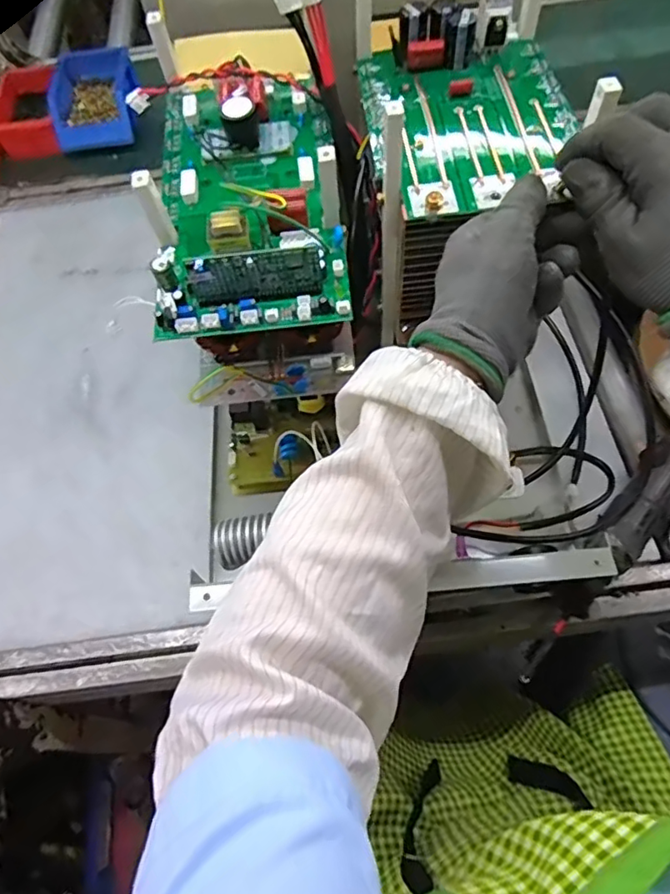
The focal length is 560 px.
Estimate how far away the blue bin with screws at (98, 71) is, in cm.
81.8
